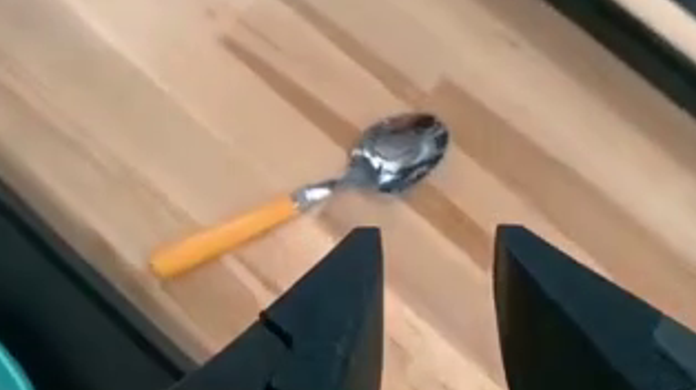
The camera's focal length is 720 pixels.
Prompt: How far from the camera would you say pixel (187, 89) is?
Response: 435 mm

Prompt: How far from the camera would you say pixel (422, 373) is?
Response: 416 mm

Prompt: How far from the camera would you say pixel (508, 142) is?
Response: 408 mm

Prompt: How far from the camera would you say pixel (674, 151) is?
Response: 394 mm

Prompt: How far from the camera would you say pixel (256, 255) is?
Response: 430 mm

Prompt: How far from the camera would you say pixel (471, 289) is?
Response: 412 mm

